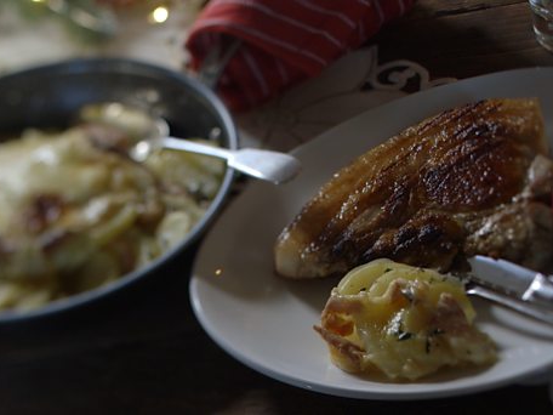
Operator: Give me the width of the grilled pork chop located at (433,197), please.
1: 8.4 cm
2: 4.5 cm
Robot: 1: 8.4 cm
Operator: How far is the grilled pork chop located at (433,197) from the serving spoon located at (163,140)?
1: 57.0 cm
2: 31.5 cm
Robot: 2: 31.5 cm
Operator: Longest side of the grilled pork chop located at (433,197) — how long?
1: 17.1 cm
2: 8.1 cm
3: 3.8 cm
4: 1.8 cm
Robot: 1: 17.1 cm
